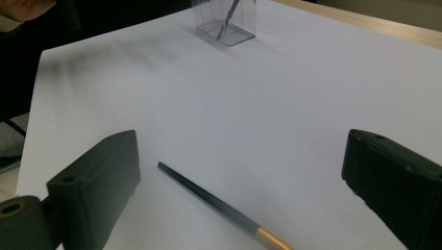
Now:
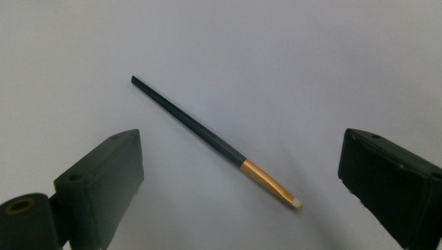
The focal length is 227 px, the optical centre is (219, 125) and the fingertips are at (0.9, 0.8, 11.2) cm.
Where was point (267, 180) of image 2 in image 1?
[281, 244]
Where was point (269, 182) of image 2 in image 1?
[282, 246]
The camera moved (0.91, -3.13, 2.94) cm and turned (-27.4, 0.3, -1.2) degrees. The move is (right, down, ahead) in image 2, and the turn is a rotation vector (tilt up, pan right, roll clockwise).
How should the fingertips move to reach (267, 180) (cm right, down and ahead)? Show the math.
In image 1: (281, 244)
Lens distortion: small
Without the rotation = (281, 244) rotated by (27.4, -0.3, 1.2) degrees = (271, 127)
Parallax in y = 127 − 180 = -53 px
Pixels from centre = 127 − 125 = 2 px
Depth = (focal length × move down − pixels from centre × move ahead) / parallax = (227 × (-3.13) − 2 × 2.94) / (-53) = (-710.51 − 5.88) / (-53) = -716.39 / (-53) = 13.5 cm
Right of the camera = (x − centre x) × depth / focal length = (267 − 219) × 13.5 / 227 = 2.9 cm
Down from the camera = (y − centre y) × depth / focal length = (180 − 125) × 13.5 / 227 = 3.3 cm
Offset = (right, down, depth) − fingertips = (2.9, 3.3, 13.5) − (0.9, 0.8, 11.2) = (2.0, 2.5, 2.3) cm
Would the fingertips close on that exact spot? no
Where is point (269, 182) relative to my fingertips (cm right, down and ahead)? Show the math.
In image 1: (282, 246)
Lens distortion: small
Without the rotation = (282, 246) rotated by (27.4, -0.3, 1.2) degrees = (272, 129)
Parallax in y = 129 − 182 = -53 px
Pixels from centre = 129 − 125 = 4 px
Depth = (focal length × move down − pixels from centre × move ahead) / parallax = (227 × (-3.13) − 4 × 2.94) / (-53) = (-710.51 − 11.76) / (-53) = -722.27 / (-53) = 13.6 cm
Right of the camera = (x − centre x) × depth / focal length = (269 − 219) × 13.6 / 227 = 3.0 cm
Down from the camera = (y − centre y) × depth / focal length = (182 − 125) × 13.6 / 227 = 3.4 cm
Offset = (right, down, depth) − fingertips = (3.0, 3.4, 13.6) − (0.9, 0.8, 11.2) = (2.1, 2.6, 2.4) cm
Would the fingertips close on that exact spot? no
